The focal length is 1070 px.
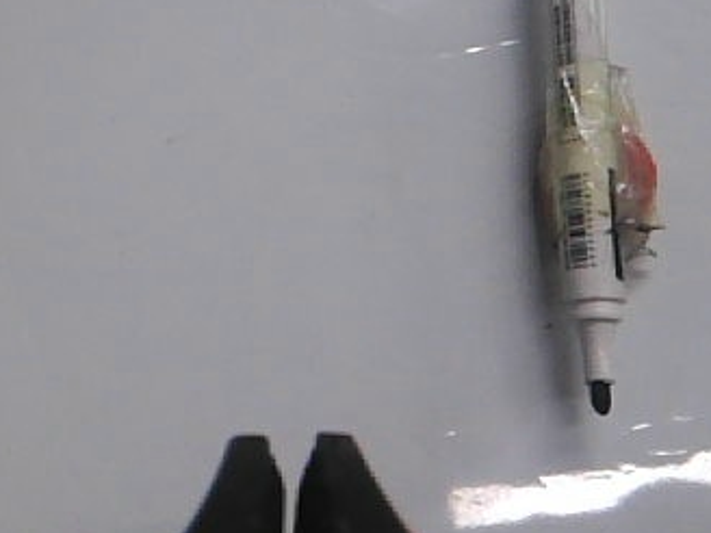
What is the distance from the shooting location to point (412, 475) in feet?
0.90

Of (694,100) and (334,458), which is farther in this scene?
(694,100)

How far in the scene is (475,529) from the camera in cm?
27.0

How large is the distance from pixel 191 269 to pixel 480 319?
0.08 m

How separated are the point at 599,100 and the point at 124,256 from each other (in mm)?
130

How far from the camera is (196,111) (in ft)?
0.97

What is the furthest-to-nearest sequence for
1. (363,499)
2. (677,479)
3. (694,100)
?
1. (694,100)
2. (677,479)
3. (363,499)

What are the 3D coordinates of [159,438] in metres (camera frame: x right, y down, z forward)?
(-0.050, 0.044, 0.274)

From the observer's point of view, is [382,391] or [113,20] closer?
[382,391]

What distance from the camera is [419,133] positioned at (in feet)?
0.96

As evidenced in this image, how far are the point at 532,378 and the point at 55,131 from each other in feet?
0.48

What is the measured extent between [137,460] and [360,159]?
0.324 ft

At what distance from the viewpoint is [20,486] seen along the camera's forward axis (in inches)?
10.64

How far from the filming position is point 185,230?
0.940 ft

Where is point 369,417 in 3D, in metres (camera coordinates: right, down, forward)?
(0.003, 0.038, 0.275)

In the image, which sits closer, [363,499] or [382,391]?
[363,499]

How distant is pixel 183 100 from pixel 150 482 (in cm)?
10.4

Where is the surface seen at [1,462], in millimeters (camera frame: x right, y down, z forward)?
(-90, 50, 272)

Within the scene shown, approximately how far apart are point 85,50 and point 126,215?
0.05 meters

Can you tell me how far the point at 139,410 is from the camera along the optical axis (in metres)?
0.28

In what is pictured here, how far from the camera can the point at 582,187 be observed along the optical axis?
0.26 meters

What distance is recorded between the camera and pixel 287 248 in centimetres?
28.5

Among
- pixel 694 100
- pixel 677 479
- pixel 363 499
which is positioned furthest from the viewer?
pixel 694 100
